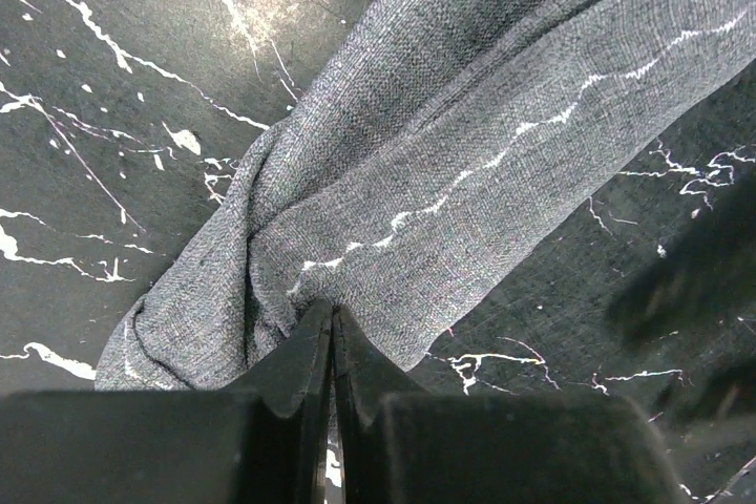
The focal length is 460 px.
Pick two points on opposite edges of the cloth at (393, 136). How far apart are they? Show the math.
True size ≈ 8.6 cm
Endpoints: (328, 63), (510, 268)
Apparent size = √((510 - 328)² + (268 - 63)²) = 274 px
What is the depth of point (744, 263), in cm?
18.3
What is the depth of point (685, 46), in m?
0.124
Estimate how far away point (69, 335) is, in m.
0.156
